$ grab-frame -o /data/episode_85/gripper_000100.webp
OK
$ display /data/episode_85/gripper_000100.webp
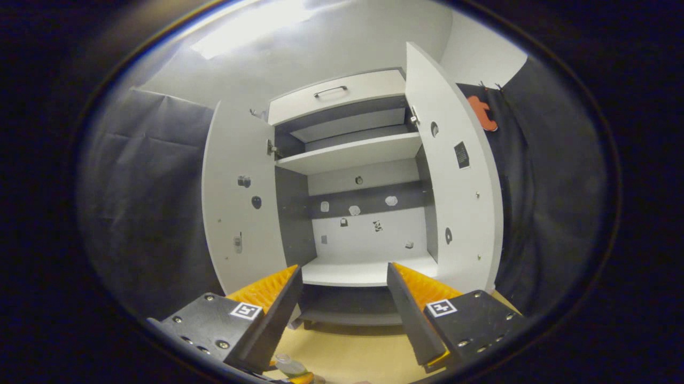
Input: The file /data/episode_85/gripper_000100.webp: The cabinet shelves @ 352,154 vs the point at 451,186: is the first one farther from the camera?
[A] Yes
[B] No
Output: A
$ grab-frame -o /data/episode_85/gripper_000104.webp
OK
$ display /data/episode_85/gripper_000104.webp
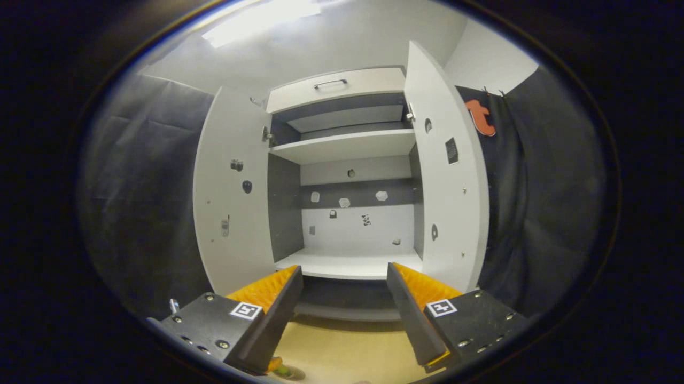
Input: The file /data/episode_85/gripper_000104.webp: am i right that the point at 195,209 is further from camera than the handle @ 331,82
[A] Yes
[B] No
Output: B
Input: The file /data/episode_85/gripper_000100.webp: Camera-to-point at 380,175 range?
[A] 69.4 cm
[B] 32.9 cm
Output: A
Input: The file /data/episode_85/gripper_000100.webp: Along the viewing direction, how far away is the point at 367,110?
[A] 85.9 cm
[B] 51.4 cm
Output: B
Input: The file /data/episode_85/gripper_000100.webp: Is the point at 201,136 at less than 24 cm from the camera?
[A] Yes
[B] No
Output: B
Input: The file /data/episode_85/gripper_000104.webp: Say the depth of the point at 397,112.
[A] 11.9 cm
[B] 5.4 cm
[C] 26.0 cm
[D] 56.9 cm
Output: D
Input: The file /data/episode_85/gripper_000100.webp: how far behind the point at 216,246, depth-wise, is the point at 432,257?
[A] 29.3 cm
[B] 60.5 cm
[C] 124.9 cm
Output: A
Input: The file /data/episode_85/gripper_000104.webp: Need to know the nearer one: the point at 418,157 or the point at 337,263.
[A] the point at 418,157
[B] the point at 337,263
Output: A
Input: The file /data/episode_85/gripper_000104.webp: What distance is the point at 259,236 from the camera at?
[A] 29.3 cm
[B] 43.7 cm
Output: B
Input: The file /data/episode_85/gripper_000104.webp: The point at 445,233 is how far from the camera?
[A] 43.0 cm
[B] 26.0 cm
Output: B
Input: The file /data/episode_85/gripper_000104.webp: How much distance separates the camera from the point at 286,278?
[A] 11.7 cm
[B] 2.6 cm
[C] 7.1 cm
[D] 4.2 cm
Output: A
